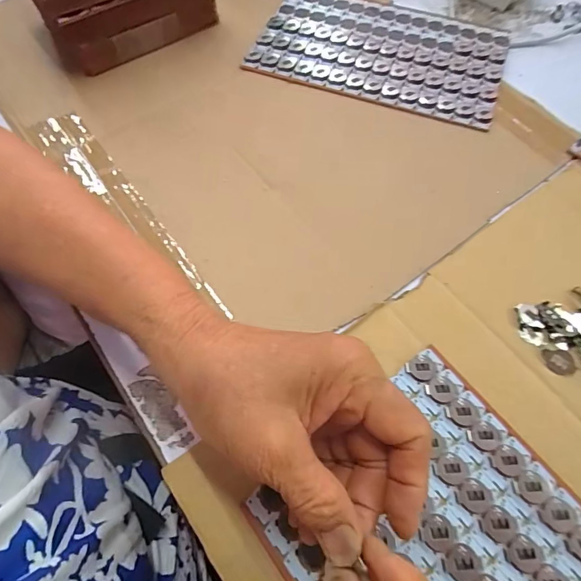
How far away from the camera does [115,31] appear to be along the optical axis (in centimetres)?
38.4

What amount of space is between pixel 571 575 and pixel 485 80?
409 millimetres

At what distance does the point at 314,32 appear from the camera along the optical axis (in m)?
0.430

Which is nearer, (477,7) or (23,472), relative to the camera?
(23,472)

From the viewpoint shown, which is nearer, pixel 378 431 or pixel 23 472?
pixel 378 431

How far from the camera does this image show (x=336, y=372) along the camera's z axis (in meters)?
0.171

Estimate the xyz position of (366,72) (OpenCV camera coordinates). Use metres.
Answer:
(0.077, -0.220, 0.402)

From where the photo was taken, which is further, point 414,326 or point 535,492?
point 414,326

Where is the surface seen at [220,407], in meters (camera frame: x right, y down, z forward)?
(-0.029, 0.049, 0.171)

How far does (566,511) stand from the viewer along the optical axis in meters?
0.224

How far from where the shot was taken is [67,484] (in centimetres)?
25.5

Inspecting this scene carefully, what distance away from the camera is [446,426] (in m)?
0.249

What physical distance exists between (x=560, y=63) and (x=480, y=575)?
500mm

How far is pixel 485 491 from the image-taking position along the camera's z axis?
0.230m

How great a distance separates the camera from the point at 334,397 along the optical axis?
0.172 m

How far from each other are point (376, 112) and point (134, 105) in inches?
9.55

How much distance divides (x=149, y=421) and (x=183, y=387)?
0.100 metres

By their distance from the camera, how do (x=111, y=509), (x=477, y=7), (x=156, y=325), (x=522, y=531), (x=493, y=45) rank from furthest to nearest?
(x=477, y=7) → (x=493, y=45) → (x=111, y=509) → (x=522, y=531) → (x=156, y=325)

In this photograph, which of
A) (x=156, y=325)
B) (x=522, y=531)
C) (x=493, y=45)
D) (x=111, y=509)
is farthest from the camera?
(x=493, y=45)

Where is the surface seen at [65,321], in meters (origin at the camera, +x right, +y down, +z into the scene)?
(-0.545, 0.074, 1.015)

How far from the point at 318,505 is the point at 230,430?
0.156ft

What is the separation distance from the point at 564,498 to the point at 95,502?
0.928ft

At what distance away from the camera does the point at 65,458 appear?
10.32 inches
